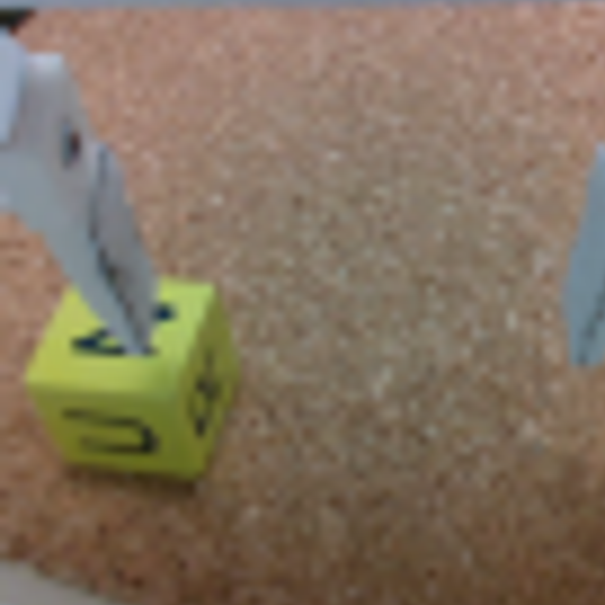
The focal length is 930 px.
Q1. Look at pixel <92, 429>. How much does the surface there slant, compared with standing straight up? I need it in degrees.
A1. about 6 degrees

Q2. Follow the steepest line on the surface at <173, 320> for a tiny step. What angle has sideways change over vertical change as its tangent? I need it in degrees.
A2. about 88 degrees

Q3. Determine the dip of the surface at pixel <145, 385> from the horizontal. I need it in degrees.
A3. about 23 degrees

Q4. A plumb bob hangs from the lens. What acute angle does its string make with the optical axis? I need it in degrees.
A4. about 41 degrees

